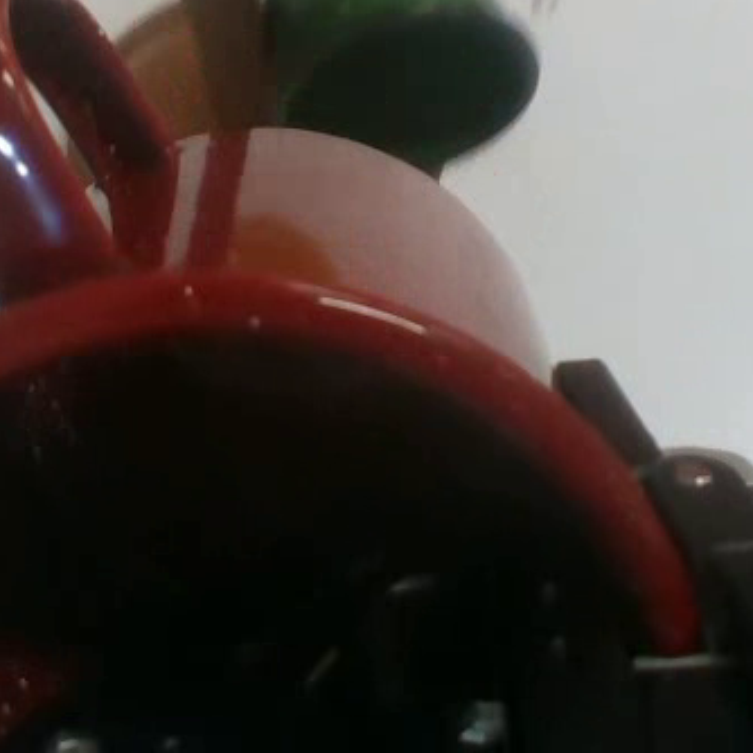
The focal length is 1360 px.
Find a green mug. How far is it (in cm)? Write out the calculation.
Location: (400, 59)
Edges: (273, 44), (493, 6)
Span in pixels = √((493 − 273)² + (44 − 6)²) = 223 px
Physical span ≈ 7.0 cm
Depth = focal length × physical span ÷ span in pixels = 1360 × 7.0 ÷ 223 = 42.7 cm
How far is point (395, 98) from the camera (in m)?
0.470
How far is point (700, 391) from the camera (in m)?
0.509
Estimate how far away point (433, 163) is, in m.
0.482
